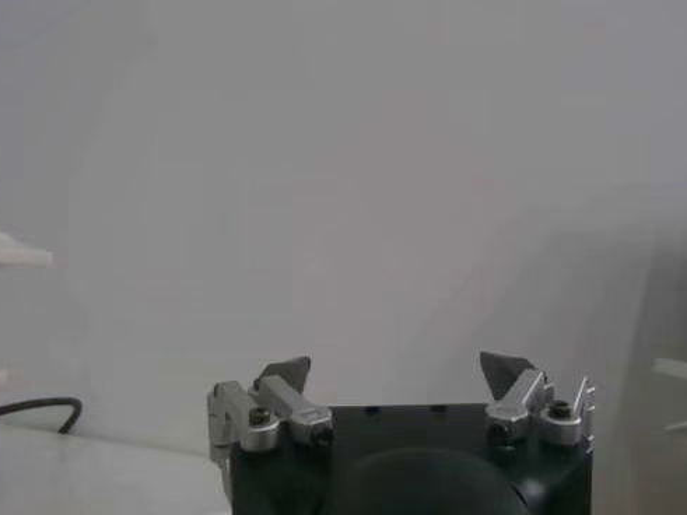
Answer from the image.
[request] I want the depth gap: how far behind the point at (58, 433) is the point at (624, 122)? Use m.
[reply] 0.13 metres
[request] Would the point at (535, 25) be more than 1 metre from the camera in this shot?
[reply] Nope
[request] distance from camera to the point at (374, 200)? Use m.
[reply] 0.54 metres
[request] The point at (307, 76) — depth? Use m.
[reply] 0.54 metres
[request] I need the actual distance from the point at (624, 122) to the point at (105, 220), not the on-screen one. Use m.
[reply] 0.66 metres
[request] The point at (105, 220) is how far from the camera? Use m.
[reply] 0.50 metres
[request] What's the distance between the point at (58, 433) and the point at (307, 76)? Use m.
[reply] 0.45 metres
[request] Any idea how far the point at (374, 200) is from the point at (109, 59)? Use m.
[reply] 0.32 metres
